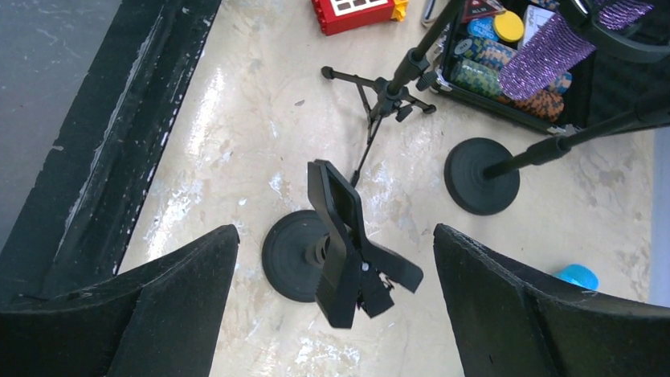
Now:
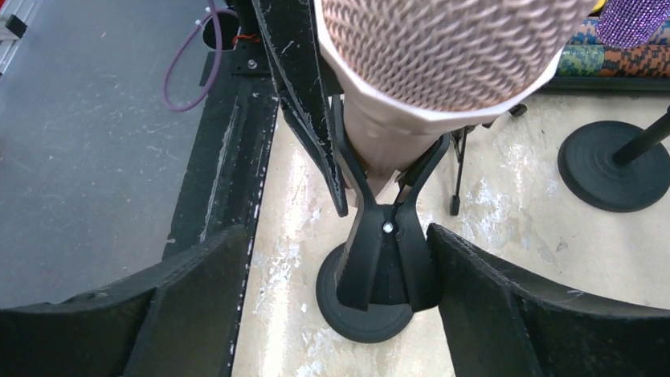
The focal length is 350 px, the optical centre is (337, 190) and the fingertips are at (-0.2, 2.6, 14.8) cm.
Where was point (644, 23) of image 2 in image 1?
[529, 86]
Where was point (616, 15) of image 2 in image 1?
[514, 72]
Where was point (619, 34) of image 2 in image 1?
[512, 87]
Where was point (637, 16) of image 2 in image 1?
[526, 79]
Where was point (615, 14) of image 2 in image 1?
[514, 71]
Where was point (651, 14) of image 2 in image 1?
[535, 83]
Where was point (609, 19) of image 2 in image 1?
[509, 72]
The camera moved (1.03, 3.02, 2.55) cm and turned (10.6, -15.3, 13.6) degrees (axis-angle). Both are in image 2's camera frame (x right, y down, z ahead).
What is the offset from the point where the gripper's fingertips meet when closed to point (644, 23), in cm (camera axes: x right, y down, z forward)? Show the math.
In image 1: (529, 86)
Lens distortion: small
With the camera's turn undone = (529, 86) rotated by (-10.6, 15.3, -13.6) degrees = (629, 81)
Parallax in y = 81 - 23 = 58 px
Pixels from centre = 81 - 190 = -109 px
Depth = (focal length × move down - pixels from centre × move ahead) / parallax = (350 × 3.02 - (-109) × 2.55) / 58 = (1057 - (-277.95)) / 58 = 1334.95 / 58 = 23.0 cm
Right of the camera ≈ 20.5 cm
Down from the camera ≈ -11.1 cm
From the fingertips = (right, down, depth) - fingertips = (20.5, -11.1, 23.0) - (-0.2, 2.6, 14.8) = (20.7, -13.7, 8.2) cm
Would closing now pinch that exact spot? no
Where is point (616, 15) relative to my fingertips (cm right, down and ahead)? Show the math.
In image 1: (514, 72)
Lens distortion: small
With the camera's turn undone = (514, 72) rotated by (-10.6, 15.3, -13.6) degrees = (604, 72)
Parallax in y = 72 - 15 = 57 px
Pixels from centre = 72 - 190 = -118 px
Depth = (focal length × move down - pixels from centre × move ahead) / parallax = (350 × 3.02 - (-118) × 2.55) / 57 = (1057 - (-300.9)) / 57 = 1357.9 / 57 = 23.8 cm
Right of the camera ≈ 19.2 cm
Down from the camera ≈ -12.0 cm
From the fingertips = (right, down, depth) - fingertips = (19.2, -12.0, 23.8) - (-0.2, 2.6, 14.8) = (19.4, -14.6, 9.0) cm
Would closing now pinch that exact spot? no
